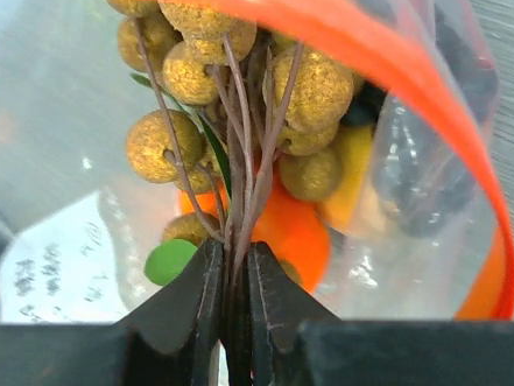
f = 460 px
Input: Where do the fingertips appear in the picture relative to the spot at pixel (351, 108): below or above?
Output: In the picture, the fingertips are below the spot at pixel (351, 108).
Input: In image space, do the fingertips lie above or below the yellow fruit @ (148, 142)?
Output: In the photo, the fingertips are below the yellow fruit @ (148, 142).
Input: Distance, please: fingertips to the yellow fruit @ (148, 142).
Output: 45 millimetres from the fingertips.
